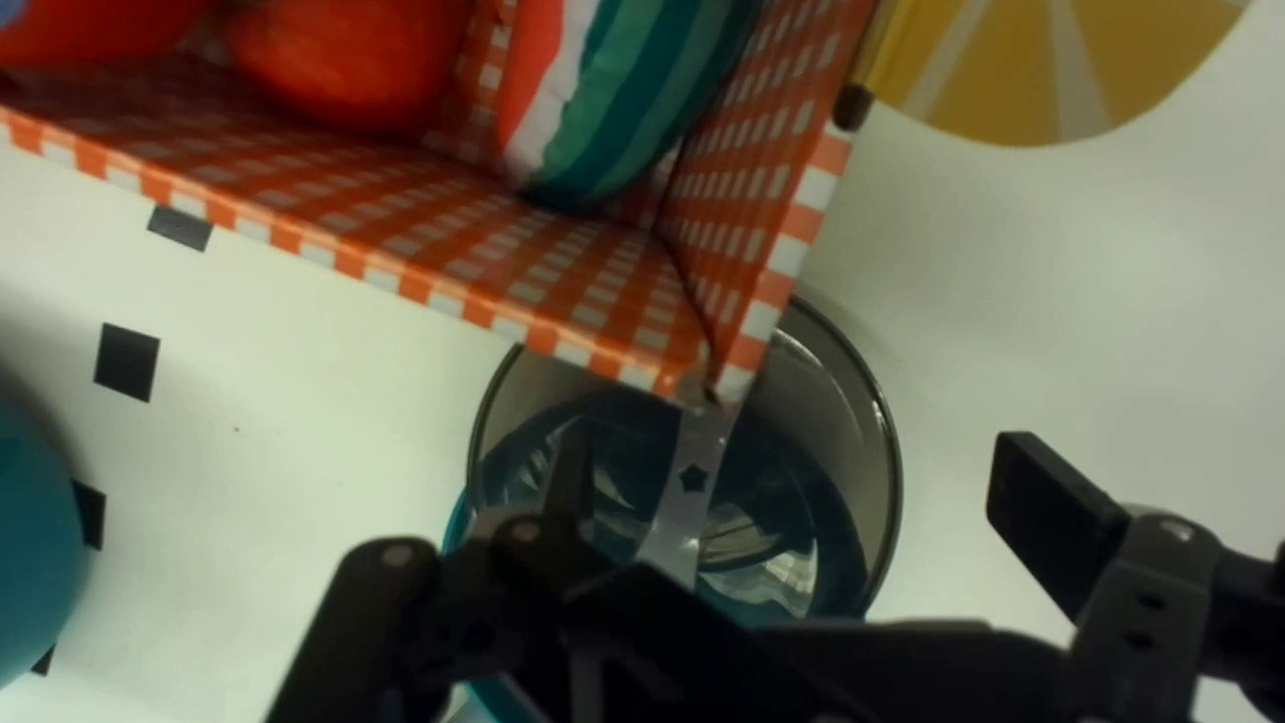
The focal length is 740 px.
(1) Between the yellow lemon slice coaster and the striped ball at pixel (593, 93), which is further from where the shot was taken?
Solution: The striped ball sits farther back.
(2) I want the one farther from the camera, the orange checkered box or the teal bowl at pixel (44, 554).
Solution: Probably the teal bowl.
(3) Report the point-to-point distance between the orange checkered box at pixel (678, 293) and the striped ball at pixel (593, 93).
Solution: I get 4.6 cm.
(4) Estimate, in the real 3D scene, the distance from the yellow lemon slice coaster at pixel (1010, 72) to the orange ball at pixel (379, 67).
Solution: They're about 12.8 cm apart.
